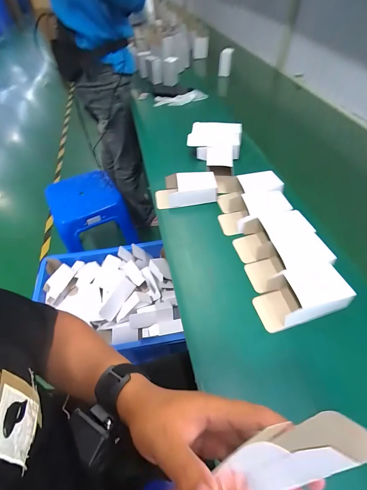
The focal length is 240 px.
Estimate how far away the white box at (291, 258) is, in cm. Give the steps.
Edge pixels: (248, 278), (324, 243)
Actual size ≈ 15.4 cm
Size in pixels = √((324 − 248)² + (278 − 243)²) = 84 px
Depth = focal length × actual size ÷ size in pixels = 240 × 15.4 ÷ 84 = 44.0 cm
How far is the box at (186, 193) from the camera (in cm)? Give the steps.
Edge pixels: (155, 193), (217, 186)
Actual size ≈ 15.3 cm
Size in pixels = √((217 − 155)² + (193 − 186)²) = 62 px
Depth = focal length × actual size ÷ size in pixels = 240 × 15.3 ÷ 62 = 59.2 cm
